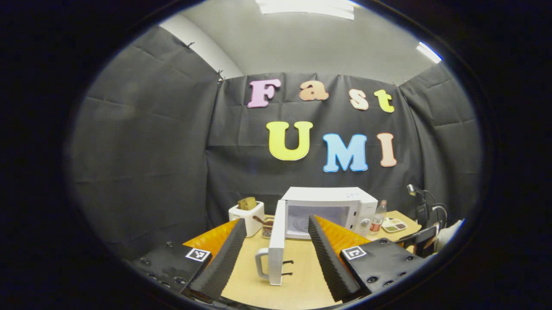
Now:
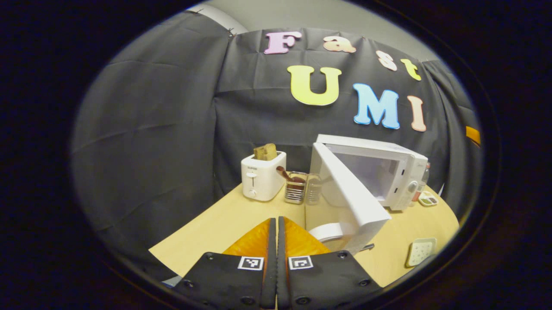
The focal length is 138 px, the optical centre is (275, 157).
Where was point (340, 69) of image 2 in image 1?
[312, 122]
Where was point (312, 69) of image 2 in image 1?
[287, 124]
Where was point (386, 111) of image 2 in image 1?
[354, 156]
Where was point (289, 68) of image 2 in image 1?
[267, 124]
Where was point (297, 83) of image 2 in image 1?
[274, 141]
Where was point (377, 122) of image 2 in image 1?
[345, 168]
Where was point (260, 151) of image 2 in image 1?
[242, 203]
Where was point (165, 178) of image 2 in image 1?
[168, 216]
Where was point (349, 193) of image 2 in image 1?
[272, 239]
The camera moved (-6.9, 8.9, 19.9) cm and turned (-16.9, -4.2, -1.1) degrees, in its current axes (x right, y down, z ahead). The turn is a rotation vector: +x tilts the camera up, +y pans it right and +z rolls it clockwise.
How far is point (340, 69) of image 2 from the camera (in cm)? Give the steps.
Same point in image 1: (312, 122)
Lens distortion: too large to triangulate
Depth ≈ 68.8 cm
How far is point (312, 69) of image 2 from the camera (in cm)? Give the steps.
Same point in image 1: (287, 124)
Lens distortion: too large to triangulate
Depth ≈ 72.4 cm
